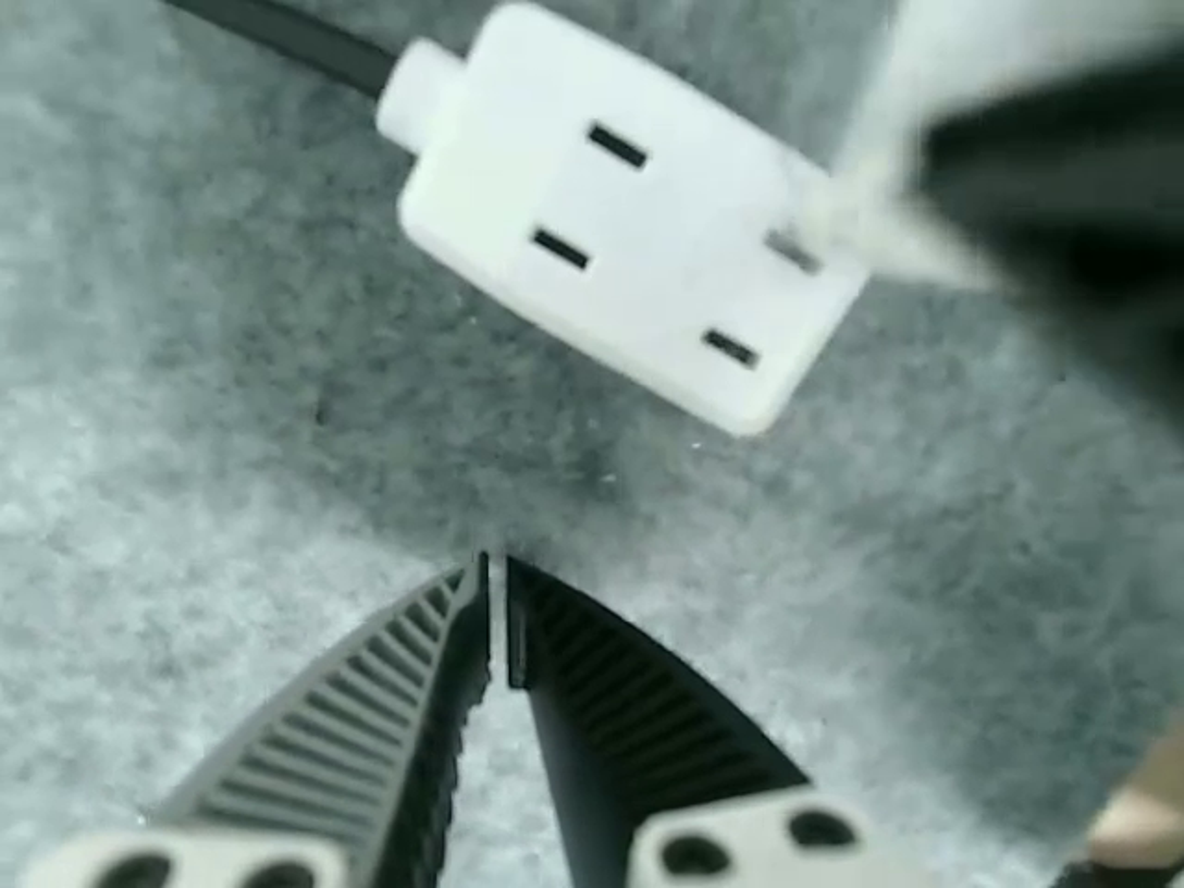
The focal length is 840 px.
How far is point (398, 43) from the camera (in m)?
0.095
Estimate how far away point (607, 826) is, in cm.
7.8
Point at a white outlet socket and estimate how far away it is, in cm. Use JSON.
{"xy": [628, 222], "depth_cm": 8.4}
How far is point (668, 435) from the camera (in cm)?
11.1
